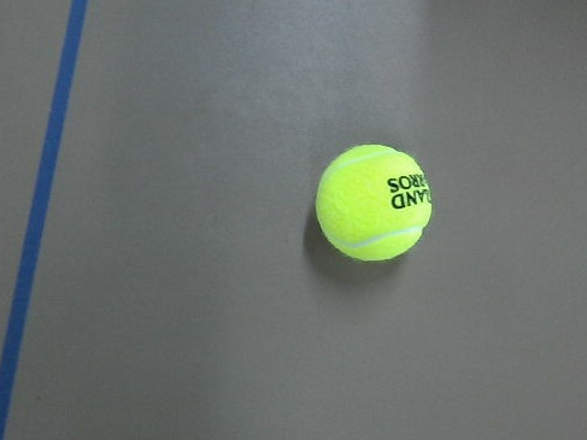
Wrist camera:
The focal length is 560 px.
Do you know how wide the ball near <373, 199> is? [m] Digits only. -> 0.062
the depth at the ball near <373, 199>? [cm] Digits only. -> 28.9
